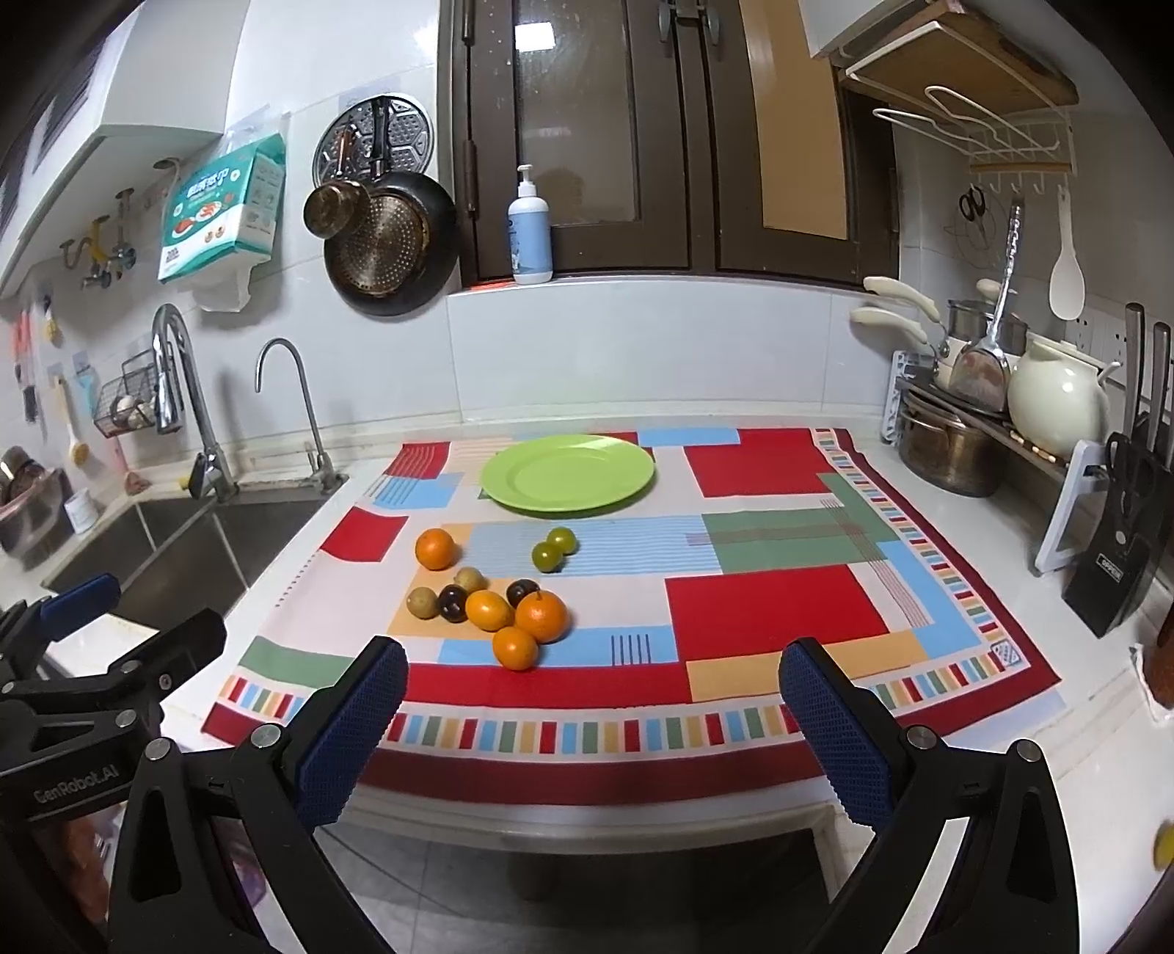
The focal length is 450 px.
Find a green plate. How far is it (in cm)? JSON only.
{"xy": [569, 472], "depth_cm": 59.6}
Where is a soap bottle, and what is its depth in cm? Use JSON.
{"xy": [527, 210], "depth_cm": 53.3}
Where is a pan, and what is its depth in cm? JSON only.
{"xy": [393, 263], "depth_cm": 52.3}
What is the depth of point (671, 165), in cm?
54.5
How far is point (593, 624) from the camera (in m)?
0.354
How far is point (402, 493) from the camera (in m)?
0.573
